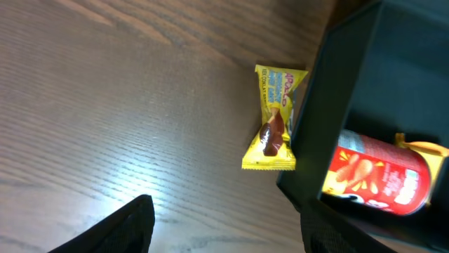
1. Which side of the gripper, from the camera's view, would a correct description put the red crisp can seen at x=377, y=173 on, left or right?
right
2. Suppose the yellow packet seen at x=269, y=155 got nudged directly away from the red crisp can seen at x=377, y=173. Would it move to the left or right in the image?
left
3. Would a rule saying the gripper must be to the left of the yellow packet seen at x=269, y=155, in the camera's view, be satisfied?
yes
